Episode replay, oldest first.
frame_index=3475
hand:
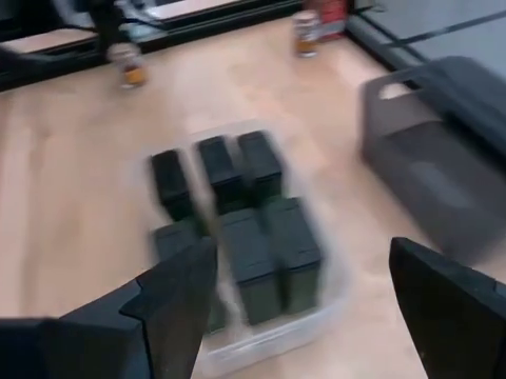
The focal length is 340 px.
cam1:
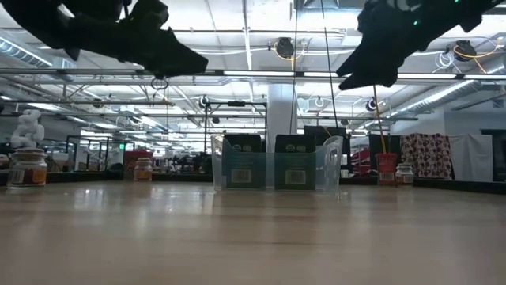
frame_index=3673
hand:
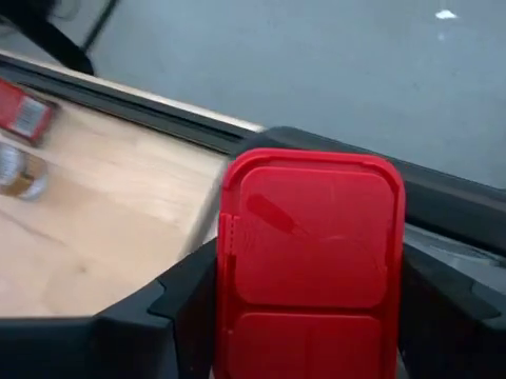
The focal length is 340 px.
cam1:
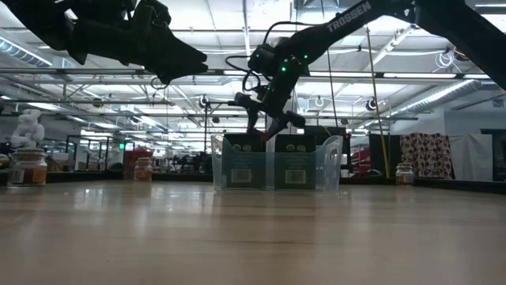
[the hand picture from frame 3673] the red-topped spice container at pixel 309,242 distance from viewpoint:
0.08 m
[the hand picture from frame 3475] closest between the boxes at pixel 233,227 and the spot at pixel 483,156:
the boxes at pixel 233,227
